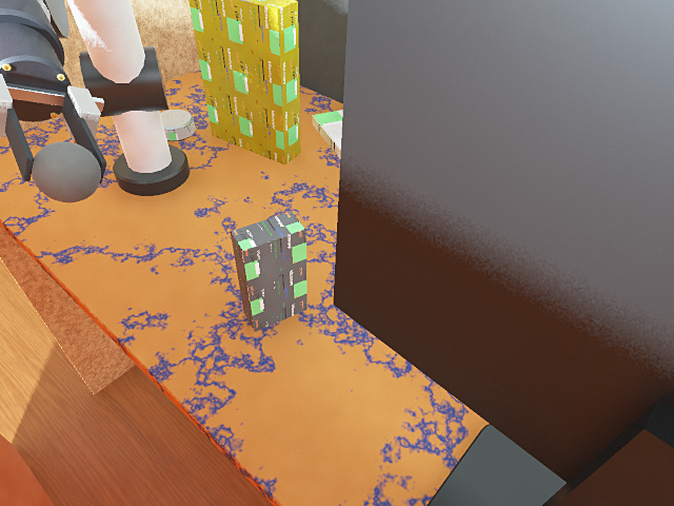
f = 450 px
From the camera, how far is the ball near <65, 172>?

28.8 cm

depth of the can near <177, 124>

97.1 cm

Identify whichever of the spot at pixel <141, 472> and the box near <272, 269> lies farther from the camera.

The spot at pixel <141, 472>

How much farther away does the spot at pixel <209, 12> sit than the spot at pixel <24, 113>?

45.5 cm

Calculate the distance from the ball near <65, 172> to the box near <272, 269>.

31.1 cm

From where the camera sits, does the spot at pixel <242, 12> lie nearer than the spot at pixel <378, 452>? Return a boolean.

False

